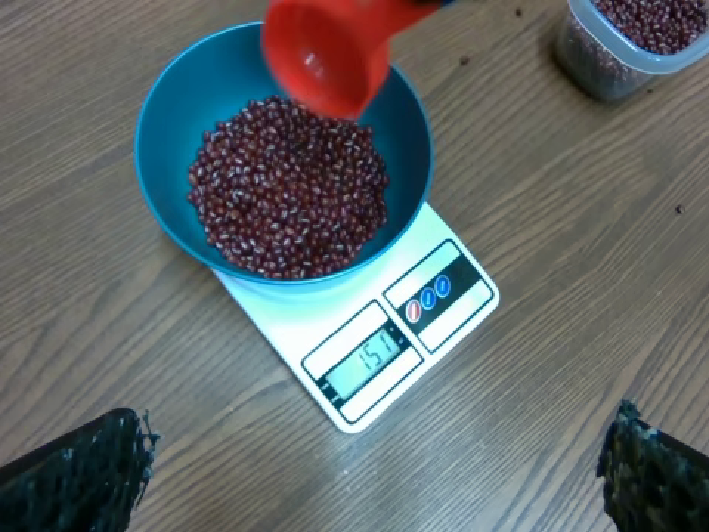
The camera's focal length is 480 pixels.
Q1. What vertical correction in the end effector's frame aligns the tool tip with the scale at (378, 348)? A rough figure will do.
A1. The up/down move of the end effector in its own frame that lines it up with the scale at (378, 348) is 12 cm down.

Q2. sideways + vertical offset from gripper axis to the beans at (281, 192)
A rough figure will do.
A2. The gripper should go 6 cm left and 2 cm down.

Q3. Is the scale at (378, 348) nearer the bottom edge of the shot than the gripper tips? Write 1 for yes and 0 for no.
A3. 0.

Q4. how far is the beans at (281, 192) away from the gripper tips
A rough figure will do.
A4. Estimated at 24 cm.

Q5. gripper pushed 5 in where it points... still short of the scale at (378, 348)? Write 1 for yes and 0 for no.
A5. 1

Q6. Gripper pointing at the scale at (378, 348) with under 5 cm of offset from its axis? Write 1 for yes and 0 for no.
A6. 0

